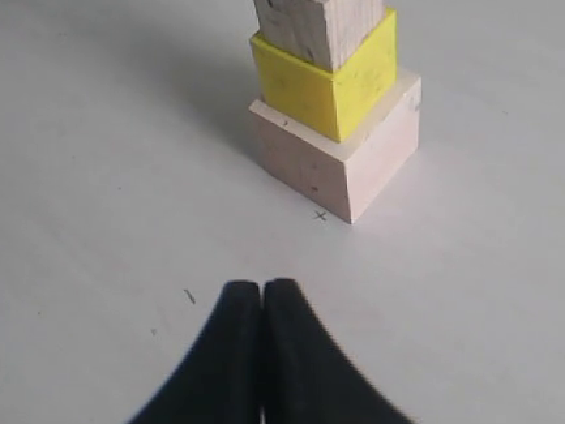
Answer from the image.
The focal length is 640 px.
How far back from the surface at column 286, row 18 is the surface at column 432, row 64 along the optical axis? 194 mm
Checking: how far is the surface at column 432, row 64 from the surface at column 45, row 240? 336 mm
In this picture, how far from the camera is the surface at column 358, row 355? 415 mm
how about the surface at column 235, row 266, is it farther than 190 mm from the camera Yes
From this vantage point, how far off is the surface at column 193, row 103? 532 mm
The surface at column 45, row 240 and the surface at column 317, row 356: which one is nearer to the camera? The surface at column 317, row 356
